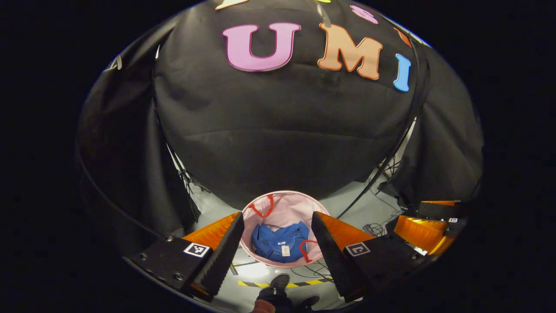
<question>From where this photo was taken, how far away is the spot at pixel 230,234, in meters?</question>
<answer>0.096 m.</answer>
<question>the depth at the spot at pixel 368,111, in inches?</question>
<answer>19.1 in.</answer>
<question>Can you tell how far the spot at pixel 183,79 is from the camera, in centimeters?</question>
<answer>36.3 cm.</answer>
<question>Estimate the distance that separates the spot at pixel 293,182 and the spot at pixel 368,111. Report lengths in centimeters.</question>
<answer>54.0 cm.</answer>
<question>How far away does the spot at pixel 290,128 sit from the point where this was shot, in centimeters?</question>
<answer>52.1 cm.</answer>
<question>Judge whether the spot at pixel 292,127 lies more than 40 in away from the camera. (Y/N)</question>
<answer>N.</answer>
